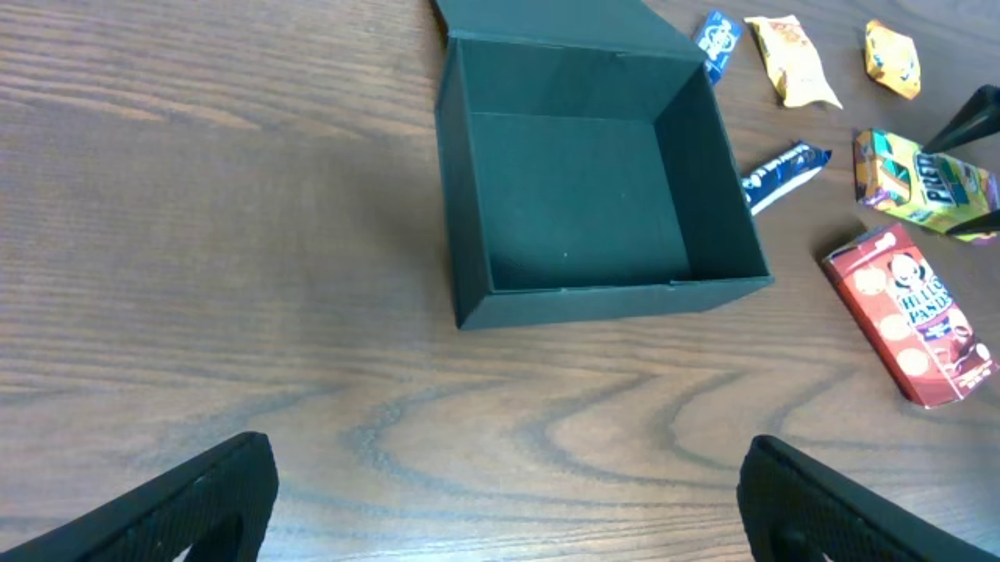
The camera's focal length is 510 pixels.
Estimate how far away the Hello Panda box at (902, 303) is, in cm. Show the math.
Physical span ~ 14.7 cm
Edge pixels: (859, 237), (963, 397)
Span in the image = sqrt((963 - 859)**2 + (397 - 237)**2) = 191 px
Distance from the camera = focal length * physical span / span in the image = 510 * 14.7 / 191 = 39.3 cm
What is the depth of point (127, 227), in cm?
31.7
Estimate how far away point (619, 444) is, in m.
0.354
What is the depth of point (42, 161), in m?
0.317
